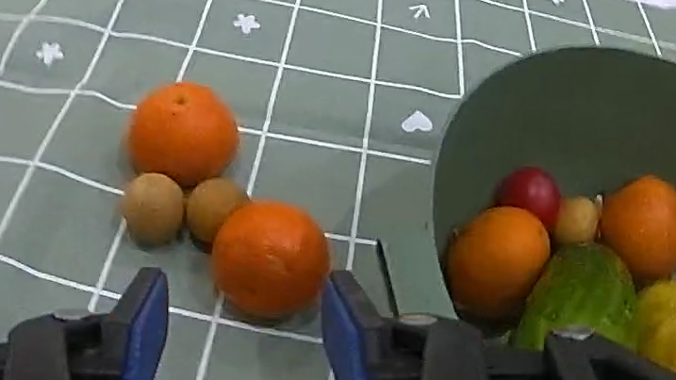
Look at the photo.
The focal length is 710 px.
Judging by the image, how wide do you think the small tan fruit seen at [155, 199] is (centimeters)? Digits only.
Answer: 2.5
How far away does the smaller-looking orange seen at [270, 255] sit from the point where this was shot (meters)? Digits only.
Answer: 0.244
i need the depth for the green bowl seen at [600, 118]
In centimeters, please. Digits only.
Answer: 27.9
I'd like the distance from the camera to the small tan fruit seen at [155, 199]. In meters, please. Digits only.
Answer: 0.275
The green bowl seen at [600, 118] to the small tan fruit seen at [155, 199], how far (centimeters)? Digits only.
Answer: 19.0
